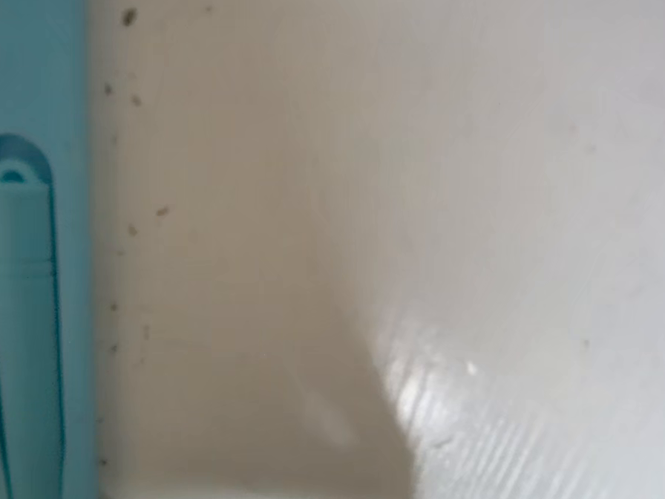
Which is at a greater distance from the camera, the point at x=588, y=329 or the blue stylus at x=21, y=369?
The point at x=588, y=329

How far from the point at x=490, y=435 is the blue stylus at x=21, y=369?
0.088 m

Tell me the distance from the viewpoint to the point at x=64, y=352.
0.074 m

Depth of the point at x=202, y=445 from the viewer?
0.088 m

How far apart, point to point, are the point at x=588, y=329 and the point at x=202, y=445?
0.076 m

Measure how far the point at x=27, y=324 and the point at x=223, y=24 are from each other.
0.051 m

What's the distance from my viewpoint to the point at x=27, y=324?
0.072 m

